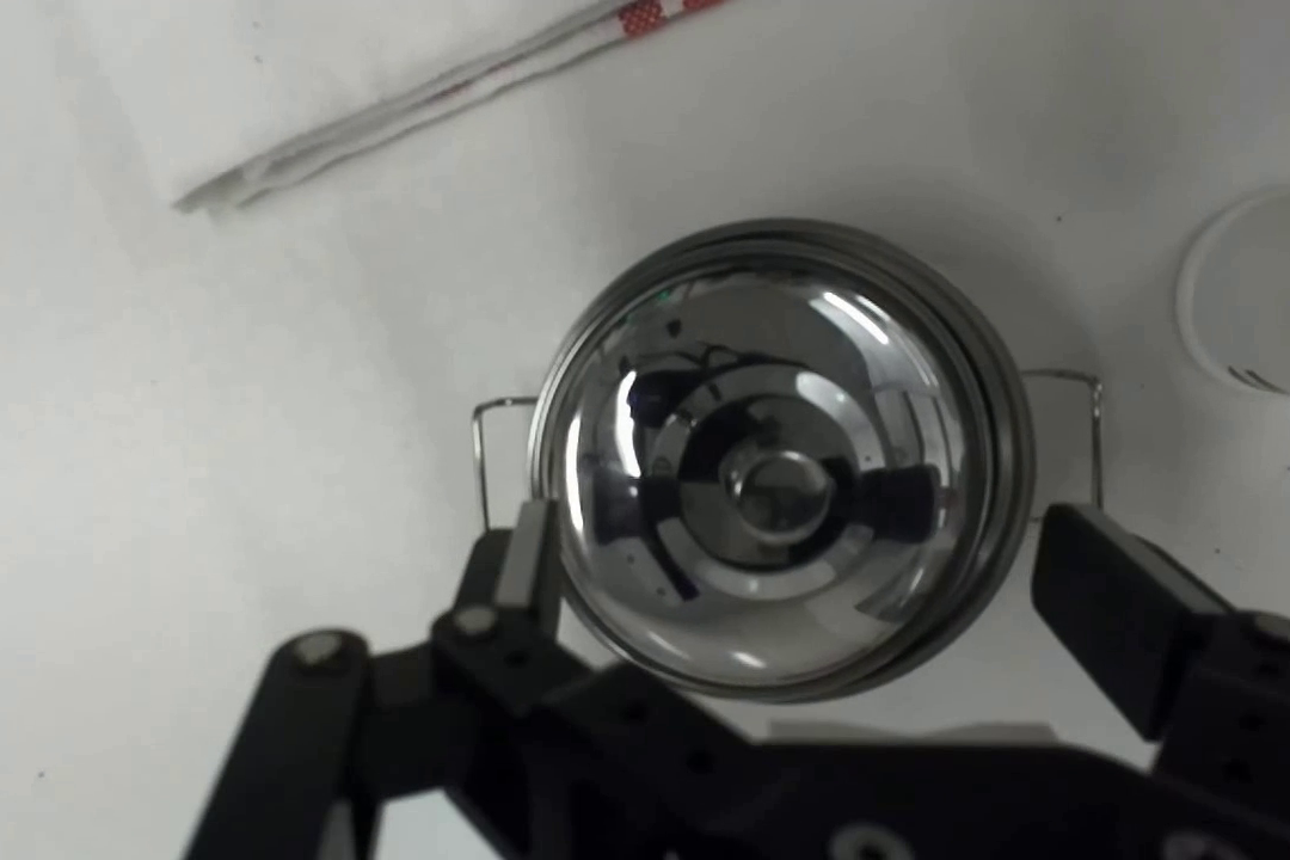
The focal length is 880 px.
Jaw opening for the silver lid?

About 9.7 cm.

